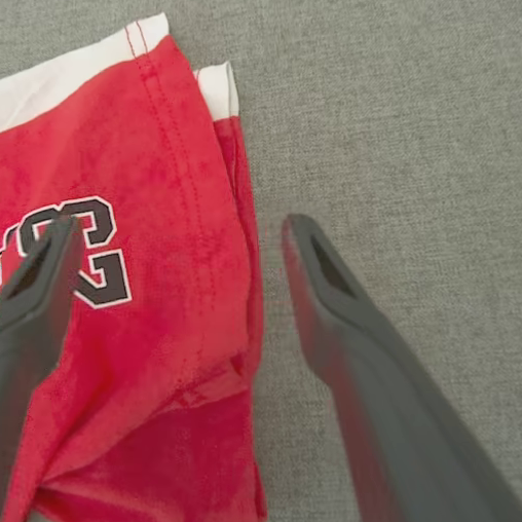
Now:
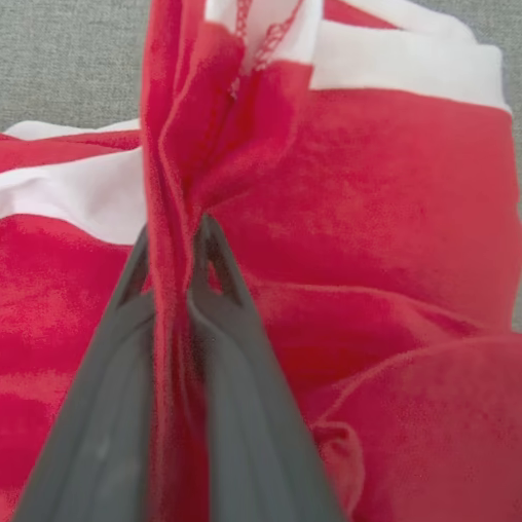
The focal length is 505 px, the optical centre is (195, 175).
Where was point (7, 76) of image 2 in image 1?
out of view
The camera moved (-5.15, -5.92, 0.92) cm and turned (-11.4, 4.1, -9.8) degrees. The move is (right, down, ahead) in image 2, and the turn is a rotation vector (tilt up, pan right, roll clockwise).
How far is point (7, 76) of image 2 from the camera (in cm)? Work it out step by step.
Match in image 1: out of view, so can't triangulate
Depth ≈ 19.4 cm
